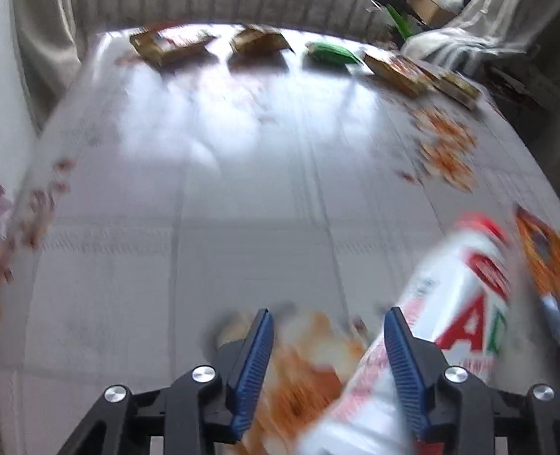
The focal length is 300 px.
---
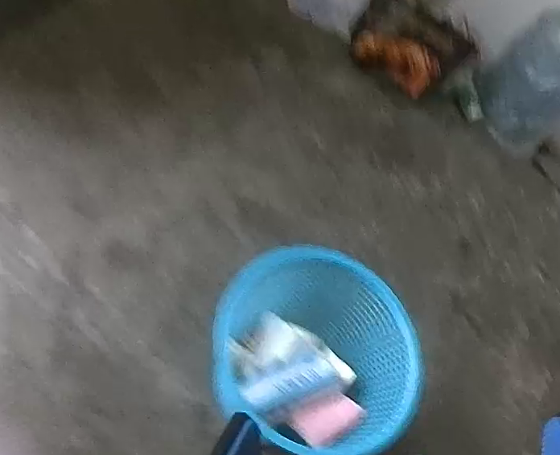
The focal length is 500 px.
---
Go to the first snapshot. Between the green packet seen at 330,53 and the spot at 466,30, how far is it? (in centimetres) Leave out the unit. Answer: 96.8
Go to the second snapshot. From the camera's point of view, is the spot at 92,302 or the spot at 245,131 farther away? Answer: spot at 245,131
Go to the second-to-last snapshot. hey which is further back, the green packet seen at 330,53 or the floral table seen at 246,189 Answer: green packet
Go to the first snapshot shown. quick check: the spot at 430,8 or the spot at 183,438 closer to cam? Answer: spot at 183,438
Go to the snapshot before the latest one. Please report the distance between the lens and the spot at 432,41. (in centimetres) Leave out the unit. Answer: 82.6
